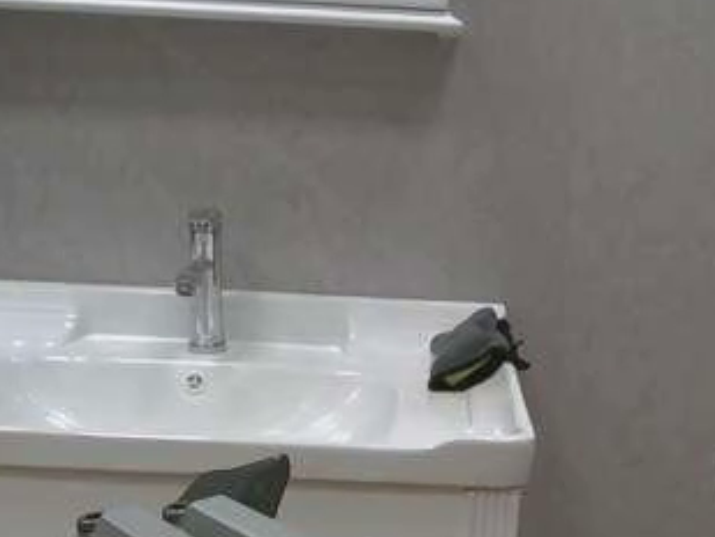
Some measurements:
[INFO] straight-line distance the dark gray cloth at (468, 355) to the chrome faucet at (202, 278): 36.3 centimetres
